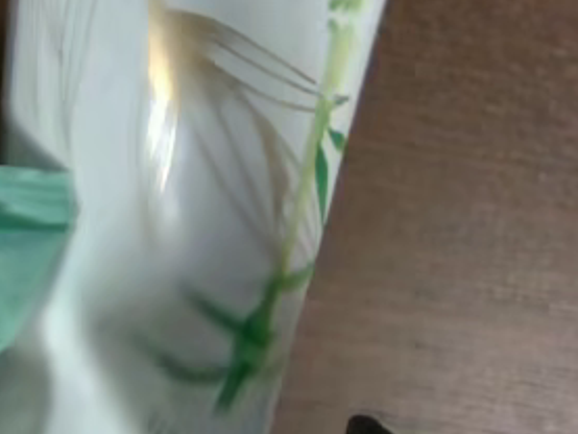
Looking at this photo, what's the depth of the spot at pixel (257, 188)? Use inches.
About 3.5in.
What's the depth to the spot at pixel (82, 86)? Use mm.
It's about 90mm away.
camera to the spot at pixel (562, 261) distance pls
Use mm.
Around 140mm.
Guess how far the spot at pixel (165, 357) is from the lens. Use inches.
It's 3.7in away.
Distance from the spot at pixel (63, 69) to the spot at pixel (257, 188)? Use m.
Estimated: 0.031m.
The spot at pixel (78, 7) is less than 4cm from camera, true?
no
